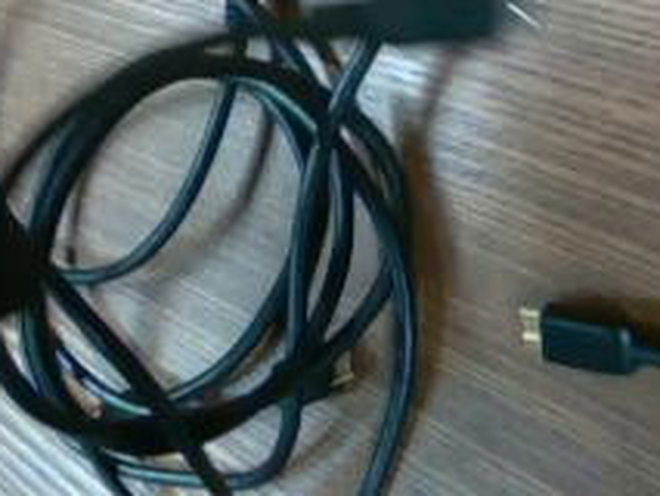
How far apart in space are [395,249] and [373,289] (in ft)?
0.044

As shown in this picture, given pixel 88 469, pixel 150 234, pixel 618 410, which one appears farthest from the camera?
pixel 88 469

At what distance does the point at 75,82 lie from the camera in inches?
14.18

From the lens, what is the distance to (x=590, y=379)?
0.872 ft

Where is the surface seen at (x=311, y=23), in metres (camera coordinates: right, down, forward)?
(-0.007, -0.066, 0.304)

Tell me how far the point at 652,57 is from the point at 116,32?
17.7cm

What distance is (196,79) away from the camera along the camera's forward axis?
0.328m

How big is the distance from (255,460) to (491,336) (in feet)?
0.292

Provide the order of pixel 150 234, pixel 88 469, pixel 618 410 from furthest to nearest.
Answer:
pixel 88 469 > pixel 150 234 > pixel 618 410

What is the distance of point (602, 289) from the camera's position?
0.264 m

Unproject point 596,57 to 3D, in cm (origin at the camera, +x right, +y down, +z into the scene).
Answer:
(6.1, -4.6, 26.2)

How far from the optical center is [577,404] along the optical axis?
10.55 inches

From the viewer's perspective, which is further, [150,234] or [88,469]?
[88,469]

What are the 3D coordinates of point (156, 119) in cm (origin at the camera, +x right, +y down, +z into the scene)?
(-5.9, -4.4, 33.9)

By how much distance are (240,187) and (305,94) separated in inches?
1.62

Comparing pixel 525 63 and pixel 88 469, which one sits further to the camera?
pixel 88 469

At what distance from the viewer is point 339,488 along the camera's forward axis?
306 millimetres

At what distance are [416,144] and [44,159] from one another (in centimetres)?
15.1

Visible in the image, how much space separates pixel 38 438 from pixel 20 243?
0.211 m

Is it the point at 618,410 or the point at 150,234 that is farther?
the point at 150,234

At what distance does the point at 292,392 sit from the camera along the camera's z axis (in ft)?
0.982

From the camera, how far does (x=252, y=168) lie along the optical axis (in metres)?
0.319

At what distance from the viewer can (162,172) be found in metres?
0.339
